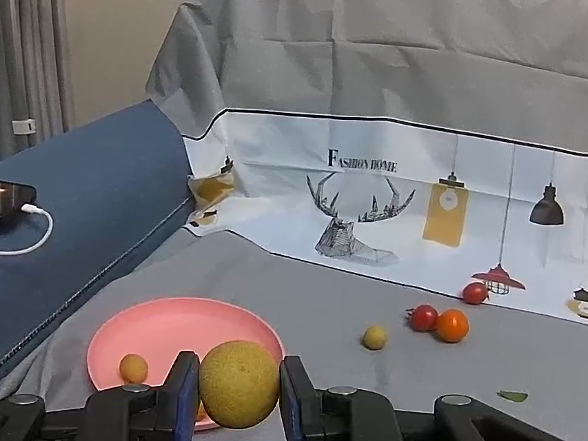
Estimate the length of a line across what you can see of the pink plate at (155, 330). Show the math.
Actual span ~ 19.2 cm
Edge pixels: (87, 355), (264, 321)
Apparent span = sqrt((264 - 87)**2 + (355 - 321)**2) = 180 px
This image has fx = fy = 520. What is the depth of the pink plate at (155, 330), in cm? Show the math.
Distance from the camera = focal length * actual span / apparent span = 520 * 19.2 / 180 = 55.5 cm
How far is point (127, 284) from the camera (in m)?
0.616
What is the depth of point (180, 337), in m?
0.554
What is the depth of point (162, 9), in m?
1.040
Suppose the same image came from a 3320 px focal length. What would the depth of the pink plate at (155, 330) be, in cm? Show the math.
Distance from the camera = focal length * actual span / apparent span = 3320 * 19.2 / 180 = 354.1 cm
